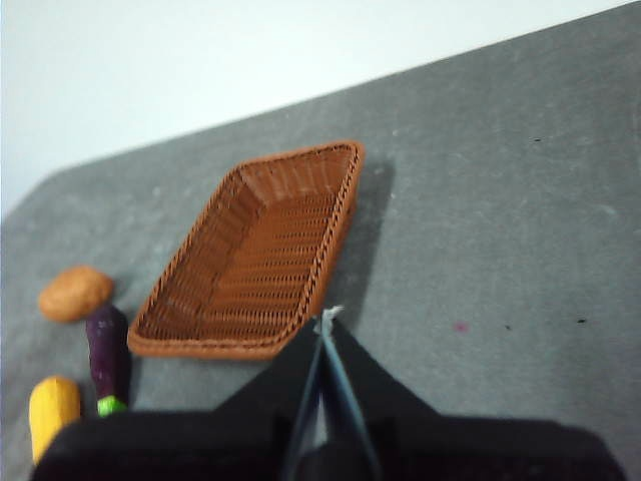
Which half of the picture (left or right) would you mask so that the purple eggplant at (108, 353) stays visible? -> right
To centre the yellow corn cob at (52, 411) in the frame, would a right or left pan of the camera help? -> left
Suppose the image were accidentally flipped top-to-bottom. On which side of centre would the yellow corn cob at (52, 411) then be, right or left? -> left
